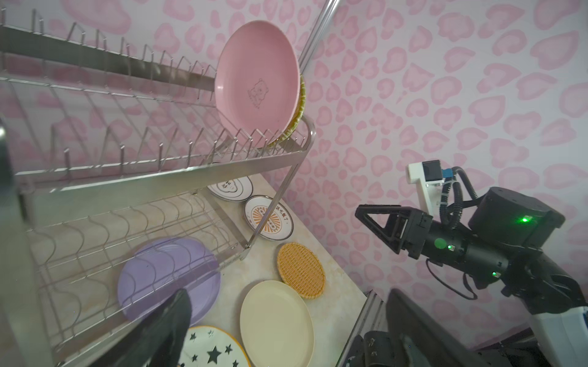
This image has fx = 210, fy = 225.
How would you describe where the pink plate seen at (258, 70) is, relative to the fingers, on all three gripper axes?
left: 46 mm, up: 92 mm, forward: 368 mm
Forward gap along the gripper's pointing direction between gripper tips and the star-patterned plate seen at (211, 348)?
about 165 mm
Calculate the tool-frame translation, excluding approach, that aligns the gripper with the star-patterned plate seen at (211, 348).
left: 143 mm, down: 364 mm
